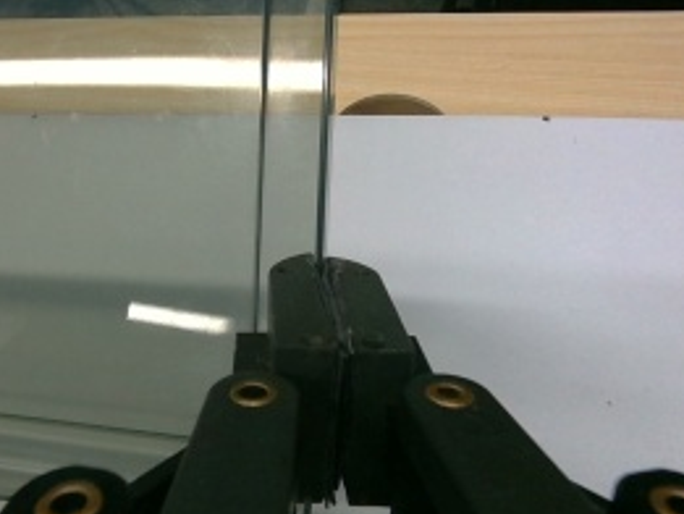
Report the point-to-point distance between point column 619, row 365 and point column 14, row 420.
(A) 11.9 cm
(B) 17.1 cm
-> (B) 17.1 cm
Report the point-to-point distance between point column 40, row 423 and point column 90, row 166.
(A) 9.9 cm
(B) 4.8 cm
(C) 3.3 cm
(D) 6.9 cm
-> (A) 9.9 cm
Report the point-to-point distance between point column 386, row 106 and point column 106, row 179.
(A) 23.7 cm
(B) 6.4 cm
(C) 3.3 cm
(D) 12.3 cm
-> (D) 12.3 cm
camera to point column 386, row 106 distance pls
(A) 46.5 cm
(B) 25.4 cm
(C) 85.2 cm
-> (B) 25.4 cm
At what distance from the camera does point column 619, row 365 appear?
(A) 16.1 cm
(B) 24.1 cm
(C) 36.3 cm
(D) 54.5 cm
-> (A) 16.1 cm
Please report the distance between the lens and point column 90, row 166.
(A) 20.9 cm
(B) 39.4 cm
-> (A) 20.9 cm
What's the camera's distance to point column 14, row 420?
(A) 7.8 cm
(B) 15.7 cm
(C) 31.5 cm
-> (B) 15.7 cm
